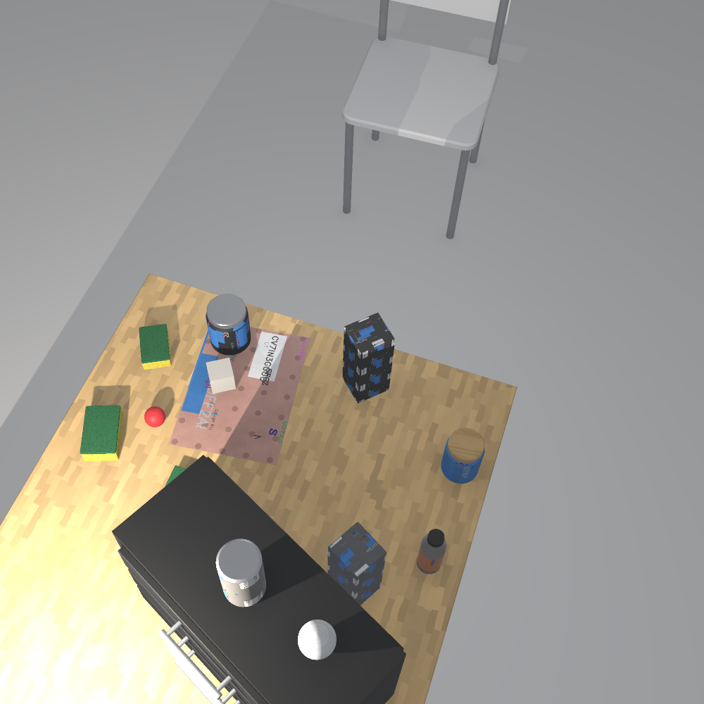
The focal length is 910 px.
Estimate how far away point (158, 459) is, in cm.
181.9
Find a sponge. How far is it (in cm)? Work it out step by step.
Pixel: (155, 346)
Endpoints: (140, 348), (169, 345)
Span in pixels = √((169 − 140)² + (348 − 345)²) = 29 px
Actual span ≈ 6.1 cm
Distance from the camera = focal length × actual span / span in pixels = 910 × 6.1 / 29 = 191.4 cm
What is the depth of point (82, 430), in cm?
180.8
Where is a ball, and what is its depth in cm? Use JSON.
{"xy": [155, 417], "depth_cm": 182.5}
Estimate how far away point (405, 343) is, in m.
2.96
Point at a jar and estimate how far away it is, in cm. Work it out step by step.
Pixel: (462, 455)
Endpoints: (444, 449), (481, 461)
Span in pixels = √((481 − 444)² + (461 − 449)²) = 39 px
Actual span ≈ 7.4 cm
Distance from the camera = focal length × actual span / span in pixels = 910 × 7.4 / 39 = 172.7 cm
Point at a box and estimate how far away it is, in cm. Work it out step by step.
Pixel: (367, 357)
Endpoints: (343, 357), (392, 358)
Span in pixels = √((392 − 343)² + (358 − 357)²) = 49 px
Actual span ≈ 10.2 cm
Distance from the camera = focal length × actual span / span in pixels = 910 × 10.2 / 49 = 189.4 cm
